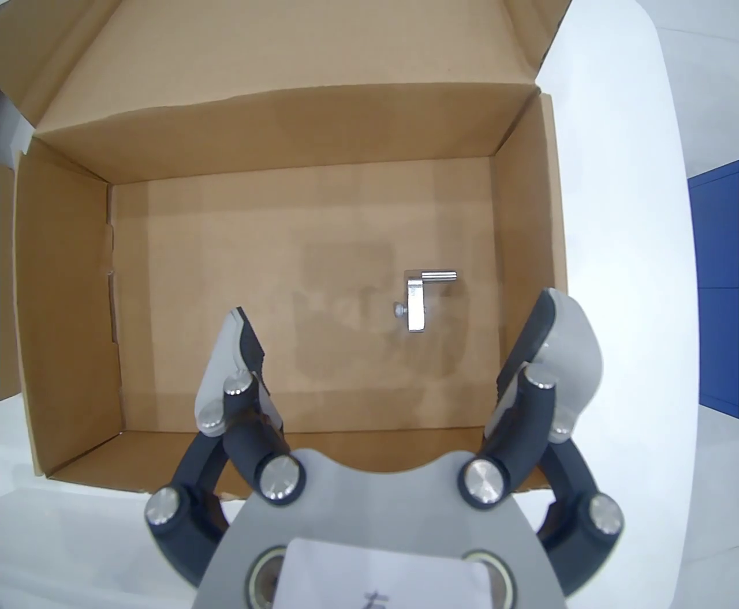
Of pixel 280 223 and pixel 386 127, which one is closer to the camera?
pixel 386 127

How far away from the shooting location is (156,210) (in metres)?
0.204

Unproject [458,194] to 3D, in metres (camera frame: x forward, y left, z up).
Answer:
(0.201, -0.060, 0.073)

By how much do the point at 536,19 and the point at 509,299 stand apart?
15.6cm

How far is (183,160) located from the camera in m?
0.185

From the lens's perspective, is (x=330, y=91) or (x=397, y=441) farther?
(x=397, y=441)

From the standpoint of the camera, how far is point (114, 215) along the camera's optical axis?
8.02 inches

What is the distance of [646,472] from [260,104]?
14.80 inches

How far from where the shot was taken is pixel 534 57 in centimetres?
13.7

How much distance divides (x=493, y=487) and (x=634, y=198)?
0.837ft

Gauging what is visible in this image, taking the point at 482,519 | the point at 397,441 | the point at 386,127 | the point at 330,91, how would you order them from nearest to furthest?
1. the point at 482,519
2. the point at 330,91
3. the point at 386,127
4. the point at 397,441

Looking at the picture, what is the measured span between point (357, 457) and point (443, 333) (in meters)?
0.101

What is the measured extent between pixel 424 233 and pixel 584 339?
0.136 meters

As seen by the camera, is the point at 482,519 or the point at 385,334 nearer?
the point at 482,519

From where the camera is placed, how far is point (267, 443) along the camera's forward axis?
6.9cm

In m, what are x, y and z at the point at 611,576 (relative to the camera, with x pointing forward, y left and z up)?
(0.204, -0.195, -0.238)

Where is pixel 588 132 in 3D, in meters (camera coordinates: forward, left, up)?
(0.206, -0.163, 0.125)

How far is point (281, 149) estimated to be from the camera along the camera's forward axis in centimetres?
18.3

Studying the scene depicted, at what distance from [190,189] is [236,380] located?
0.189 meters

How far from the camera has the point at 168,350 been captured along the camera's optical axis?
0.204 metres

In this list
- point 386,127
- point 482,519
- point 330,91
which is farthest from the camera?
point 386,127

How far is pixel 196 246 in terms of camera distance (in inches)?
8.01

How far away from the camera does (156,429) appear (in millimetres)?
203
